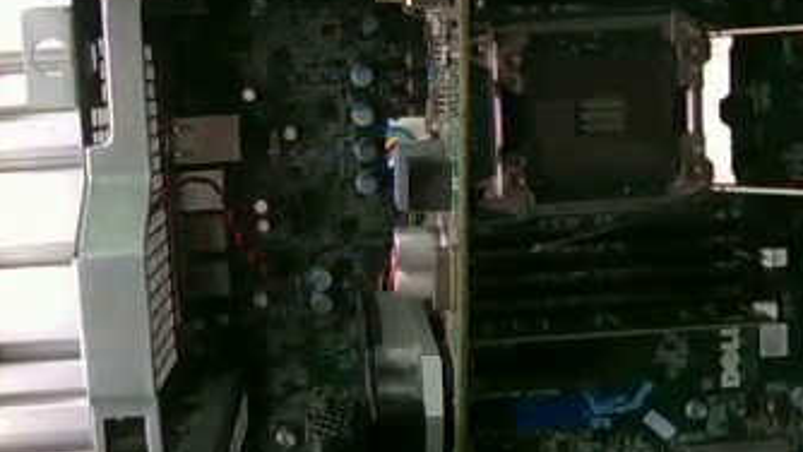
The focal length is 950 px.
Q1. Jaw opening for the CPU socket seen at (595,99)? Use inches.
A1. 3.2in.

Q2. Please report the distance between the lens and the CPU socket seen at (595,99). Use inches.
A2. 14.4in.

